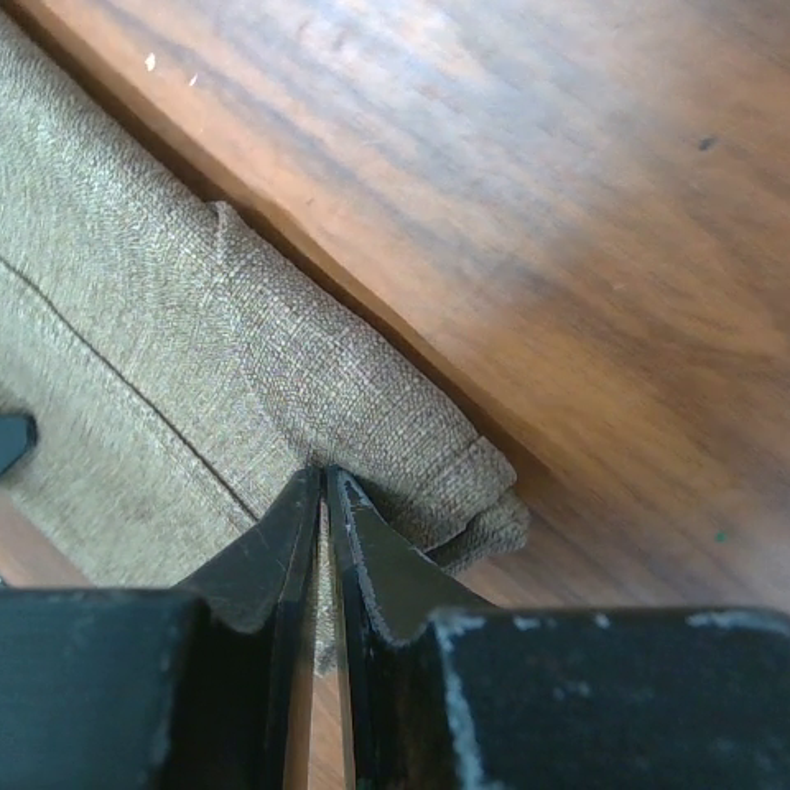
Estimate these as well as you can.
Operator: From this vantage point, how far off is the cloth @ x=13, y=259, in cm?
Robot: 18.3
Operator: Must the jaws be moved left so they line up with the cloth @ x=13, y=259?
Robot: yes
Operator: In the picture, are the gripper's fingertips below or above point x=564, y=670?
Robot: above
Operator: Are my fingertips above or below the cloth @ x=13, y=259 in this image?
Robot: below
